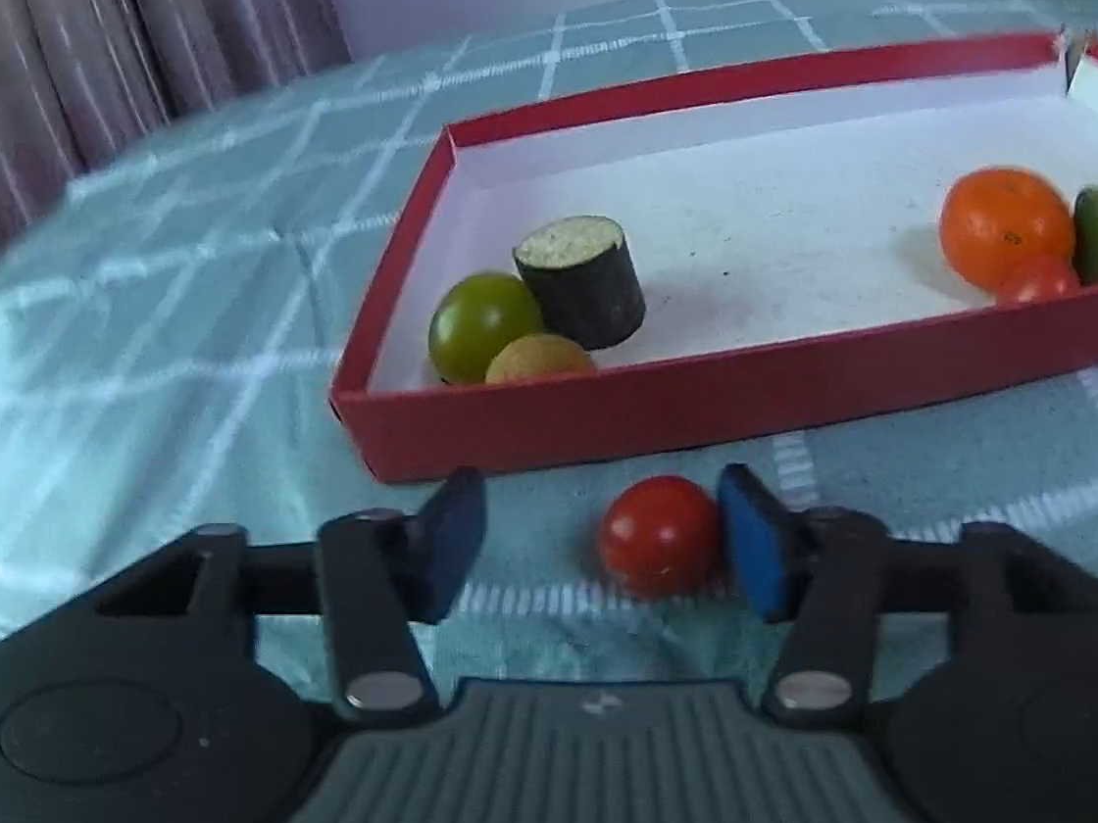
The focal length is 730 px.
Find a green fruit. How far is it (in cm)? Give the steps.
Position in the image: (487, 310)
Edge pixels: (432, 364), (524, 285)
Size in the image = √((524 − 432)² + (364 − 285)²) = 121 px
Actual size ≈ 3.4 cm
Depth = focal length × actual size / size in the image = 730 × 3.4 / 121 = 20.5 cm
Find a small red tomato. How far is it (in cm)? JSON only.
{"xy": [662, 522], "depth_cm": 14.2}
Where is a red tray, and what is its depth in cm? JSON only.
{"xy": [776, 195], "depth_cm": 27.5}
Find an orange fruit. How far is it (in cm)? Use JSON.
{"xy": [1005, 217], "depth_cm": 19.0}
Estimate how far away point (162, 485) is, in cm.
20.6
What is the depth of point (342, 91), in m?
0.563
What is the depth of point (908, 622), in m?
0.120
